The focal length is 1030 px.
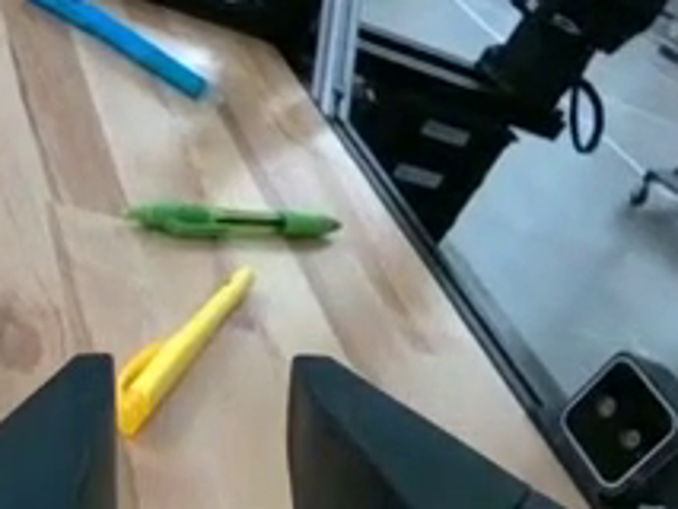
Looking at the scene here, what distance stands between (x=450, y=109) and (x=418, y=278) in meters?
0.34

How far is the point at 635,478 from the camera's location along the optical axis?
1.471 ft

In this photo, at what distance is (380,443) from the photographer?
8.6cm

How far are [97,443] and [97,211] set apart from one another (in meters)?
0.38

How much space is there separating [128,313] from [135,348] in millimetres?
23

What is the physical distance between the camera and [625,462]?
0.46 m

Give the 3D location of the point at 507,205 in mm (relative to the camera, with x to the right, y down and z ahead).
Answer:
(514, -160, 3492)

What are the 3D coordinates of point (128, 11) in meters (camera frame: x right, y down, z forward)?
(-0.144, -0.166, 0.687)

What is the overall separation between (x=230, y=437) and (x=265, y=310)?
0.10m

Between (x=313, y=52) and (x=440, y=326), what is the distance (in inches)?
12.07

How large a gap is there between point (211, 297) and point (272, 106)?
253 mm

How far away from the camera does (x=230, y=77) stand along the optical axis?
673 millimetres

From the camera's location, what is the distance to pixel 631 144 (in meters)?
4.41

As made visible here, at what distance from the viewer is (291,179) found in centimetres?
58.7

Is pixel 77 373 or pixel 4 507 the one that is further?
pixel 77 373

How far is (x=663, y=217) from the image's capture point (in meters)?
4.19

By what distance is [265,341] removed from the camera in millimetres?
433

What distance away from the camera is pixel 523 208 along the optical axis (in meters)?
3.53

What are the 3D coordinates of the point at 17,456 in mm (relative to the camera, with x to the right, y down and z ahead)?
(-25, 16, 77)
